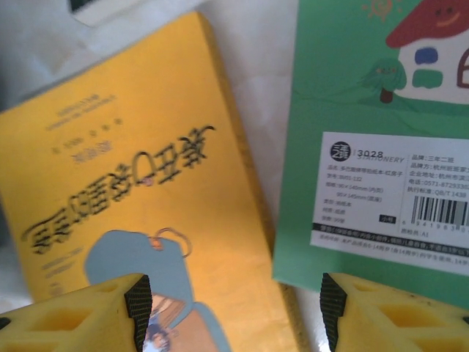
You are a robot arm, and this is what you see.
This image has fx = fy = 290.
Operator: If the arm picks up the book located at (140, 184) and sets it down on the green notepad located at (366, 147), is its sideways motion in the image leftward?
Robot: no
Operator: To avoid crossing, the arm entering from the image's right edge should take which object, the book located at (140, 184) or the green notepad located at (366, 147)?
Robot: the green notepad
